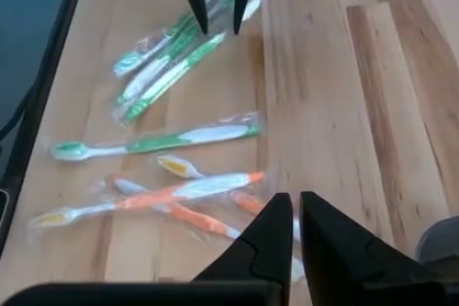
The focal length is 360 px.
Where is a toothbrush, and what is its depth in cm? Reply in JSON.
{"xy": [73, 150], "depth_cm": 31.9}
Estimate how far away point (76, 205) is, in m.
0.301
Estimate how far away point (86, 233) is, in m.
0.288
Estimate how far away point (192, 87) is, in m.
0.347
